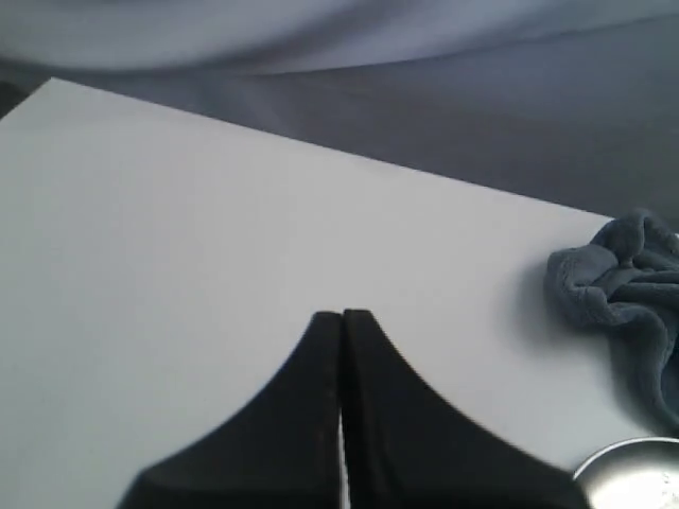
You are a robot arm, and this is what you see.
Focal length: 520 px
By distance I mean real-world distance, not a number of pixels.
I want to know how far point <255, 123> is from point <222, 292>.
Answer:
0.764 meters.
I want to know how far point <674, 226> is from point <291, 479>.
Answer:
1.330 meters.
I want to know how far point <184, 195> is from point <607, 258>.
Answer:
0.459 meters.
